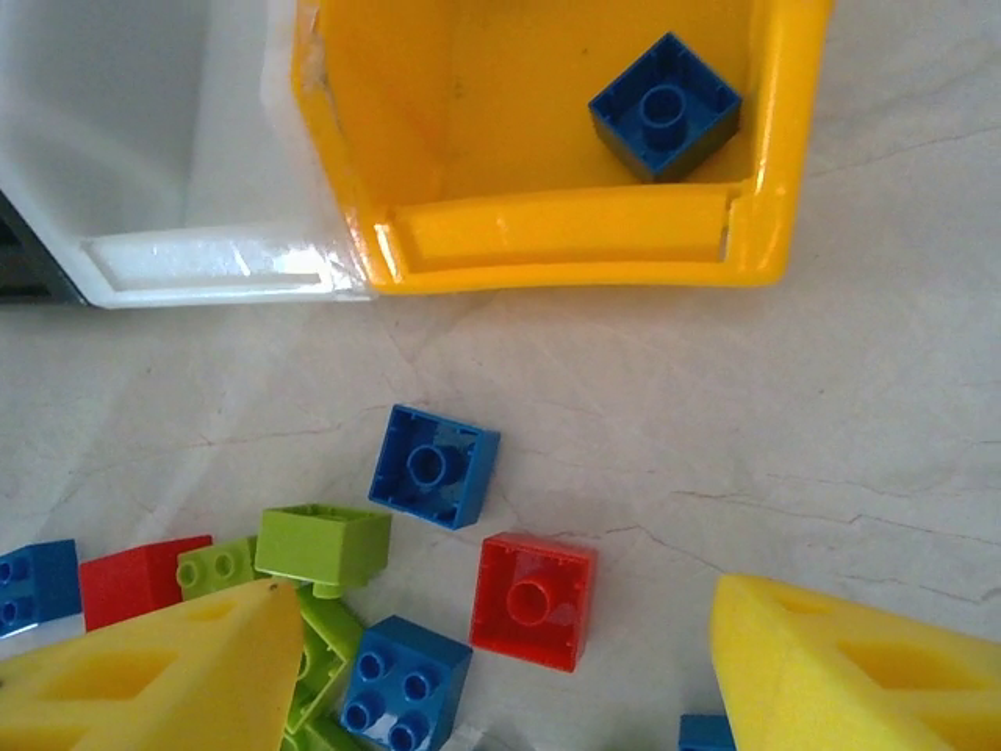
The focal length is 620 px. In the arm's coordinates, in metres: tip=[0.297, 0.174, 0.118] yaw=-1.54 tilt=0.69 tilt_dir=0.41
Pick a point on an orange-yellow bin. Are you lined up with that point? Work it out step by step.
Orange-yellow bin: pixel (548, 235)
Going straight down, the gripper lands at: (599, 543)
Gap right in the picture ≈ -0.005 m
Gap up in the picture ≈ 0.086 m
Picture right, in the arm's axes = (cos(yaw), sin(yaw)) = (cos(-1.54), sin(-1.54)) = (0.031, -1.000)
Picture up, in the arm's axes = (-sin(yaw), cos(yaw)) = (1.000, 0.031)
Move = gap right * picture right + gap up * picture up = -0.005 * (0.031, -1.000) + 0.086 * (1.000, 0.031) = (0.086, 0.008) m
Goal = tip + move = (0.297, 0.174) + (0.086, 0.008) = (0.383, 0.182) m
Length of the move = sqrt(0.086^2 + 0.008^2) = 0.086 m
Lined up (within 0.02 m)? 0.086 >= 0.02, so no
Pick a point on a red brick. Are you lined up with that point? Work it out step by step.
Red brick: pixel (534, 600)
Going straight down, the gripper lands at: (599, 543)
Gap right in the picture ≈ -0.018 m
Gap up in the picture ≈ -0.015 m
Picture right, in the arm's axes = (cos(yaw), sin(yaw)) = (cos(-1.54), sin(-1.54)) = (0.031, -1.000)
Picture up, in the arm's axes = (-sin(yaw), cos(yaw)) = (1.000, 0.031)
Move = gap right * picture right + gap up * picture up = -0.018 * (0.031, -1.000) + (-0.015) * (1.000, 0.031) = (-0.016, 0.018) m
Goal = tip + move = (0.297, 0.174) + (-0.016, 0.018) = (0.281, 0.192) m
Length of the move = sqrt((-0.016)^2 + 0.018^2) = 0.024 m
Lined up (within 0.02 m)? 0.024 >= 0.02, so no
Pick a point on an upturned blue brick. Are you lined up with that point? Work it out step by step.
Upturned blue brick: pixel (435, 465)
Going straight down, the gripper lands at: (599, 543)
Gap right in the picture ≈ -0.051 m
Gap up in the picture ≈ 0.026 m
Picture right, in the arm's axes = (cos(yaw), sin(yaw)) = (cos(-1.54), sin(-1.54)) = (0.031, -1.000)
Picture up, in the arm's axes = (-sin(yaw), cos(yaw)) = (1.000, 0.031)
Move = gap right * picture right + gap up * picture up = -0.051 * (0.031, -1.000) + 0.026 * (1.000, 0.031) = (0.024, 0.052) m
Goal = tip + move = (0.297, 0.174) + (0.024, 0.052) = (0.321, 0.226) m
Length of the move = sqrt(0.024^2 + 0.052^2) = 0.057 m
Lined up (within 0.02 m)? 0.057 >= 0.02, so no
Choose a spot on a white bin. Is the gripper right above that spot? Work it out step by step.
White bin: pixel (141, 157)
Going straight down, the gripper lands at: (599, 543)
Gap right in the picture ≈ -0.169 m
Gap up in the picture ≈ 0.146 m
Picture right, in the arm's axes = (cos(yaw), sin(yaw)) = (cos(-1.54), sin(-1.54)) = (0.031, -1.000)
Picture up, in the arm's axes = (-sin(yaw), cos(yaw)) = (1.000, 0.031)
Move = gap right * picture right + gap up * picture up = -0.169 * (0.031, -1.000) + 0.146 * (1.000, 0.031) = (0.141, 0.174) m
Goal = tip + move = (0.297, 0.174) + (0.141, 0.174) = (0.438, 0.348) m
Length of the move = sqrt(0.141^2 + 0.174^2) = 0.224 m
Lined up (within 0.02 m)? 0.224 >= 0.02, so no
